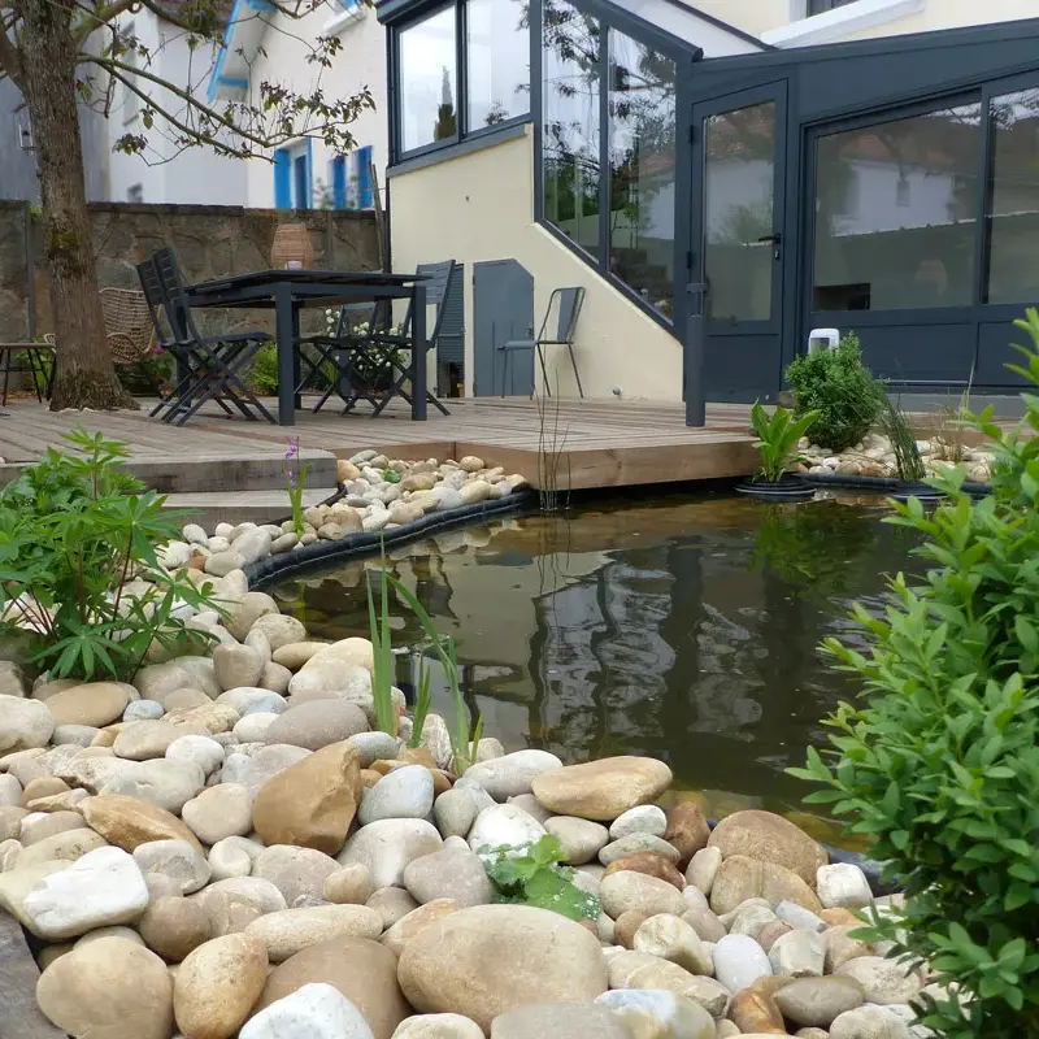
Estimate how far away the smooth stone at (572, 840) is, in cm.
186.3
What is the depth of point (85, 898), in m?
1.429
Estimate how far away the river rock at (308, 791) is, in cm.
180.9
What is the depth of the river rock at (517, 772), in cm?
206.1
